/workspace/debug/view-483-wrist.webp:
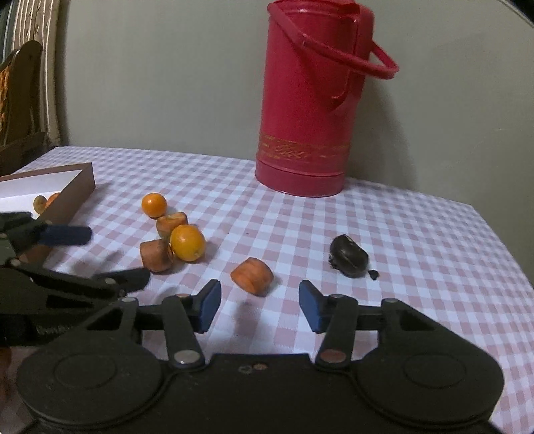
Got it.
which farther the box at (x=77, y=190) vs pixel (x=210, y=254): the box at (x=77, y=190)
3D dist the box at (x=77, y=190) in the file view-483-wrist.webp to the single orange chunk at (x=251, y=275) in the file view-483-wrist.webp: 0.284 m
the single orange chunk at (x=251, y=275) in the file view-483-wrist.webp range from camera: 0.191 m
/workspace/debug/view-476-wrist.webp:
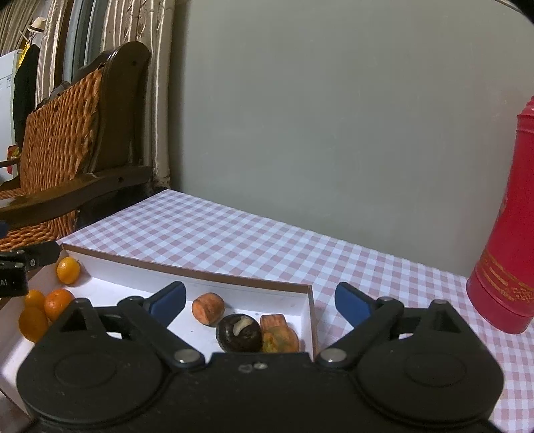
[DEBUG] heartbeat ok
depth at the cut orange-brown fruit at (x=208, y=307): 0.235 m
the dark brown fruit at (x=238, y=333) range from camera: 0.204 m
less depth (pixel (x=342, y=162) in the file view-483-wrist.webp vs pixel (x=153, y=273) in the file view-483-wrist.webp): pixel (x=153, y=273) in the file view-483-wrist.webp
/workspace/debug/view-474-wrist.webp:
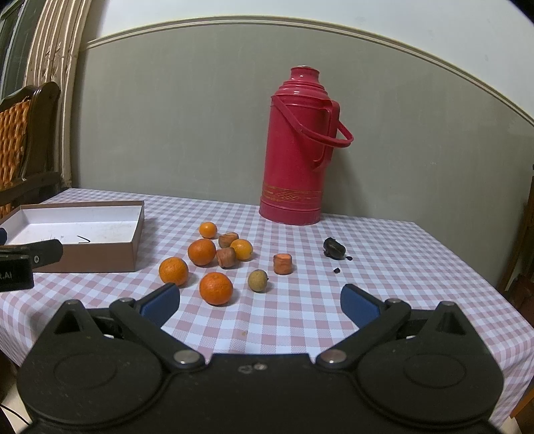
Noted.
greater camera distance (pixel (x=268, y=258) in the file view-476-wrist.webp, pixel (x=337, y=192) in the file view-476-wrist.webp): pixel (x=337, y=192) in the file view-476-wrist.webp
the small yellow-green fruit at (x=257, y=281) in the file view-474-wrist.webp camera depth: 0.304 m
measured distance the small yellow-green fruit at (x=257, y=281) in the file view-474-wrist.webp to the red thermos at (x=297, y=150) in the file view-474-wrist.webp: 0.317 m
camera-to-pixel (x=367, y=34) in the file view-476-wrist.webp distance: 0.304 m
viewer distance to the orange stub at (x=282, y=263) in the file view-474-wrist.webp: 0.354 m
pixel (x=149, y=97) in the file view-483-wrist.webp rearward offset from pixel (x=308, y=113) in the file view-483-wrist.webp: 0.191 m
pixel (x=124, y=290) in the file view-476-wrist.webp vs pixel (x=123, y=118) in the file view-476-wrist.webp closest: pixel (x=124, y=290) in the file view-476-wrist.webp
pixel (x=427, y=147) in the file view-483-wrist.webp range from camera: 0.399 m
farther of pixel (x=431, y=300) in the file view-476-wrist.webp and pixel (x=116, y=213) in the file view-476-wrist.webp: pixel (x=116, y=213) in the file view-476-wrist.webp
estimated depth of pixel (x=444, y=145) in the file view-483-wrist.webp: 0.385 m
